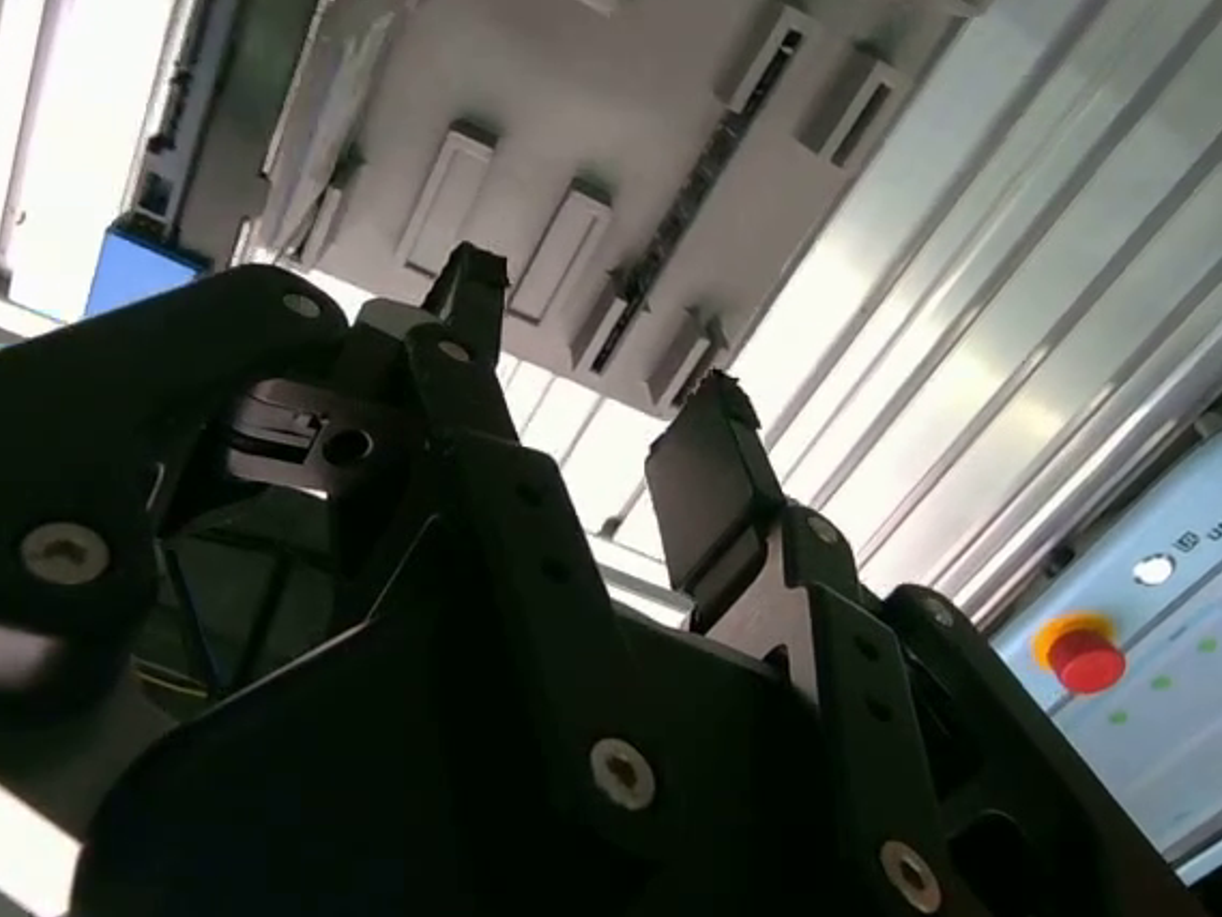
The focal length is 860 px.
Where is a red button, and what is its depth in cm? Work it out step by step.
Pixel: (1087, 664)
Edges: (1063, 683), (1107, 639)
Size in the image = √((1107 - 1063)² + (683 - 639)²) = 62 px
Actual size ≈ 2.8 cm
Distance = focal length × actual size / size in the image = 860 × 2.8 / 62 = 38.8 cm
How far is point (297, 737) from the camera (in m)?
0.064
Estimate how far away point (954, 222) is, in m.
0.330
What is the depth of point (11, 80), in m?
0.301
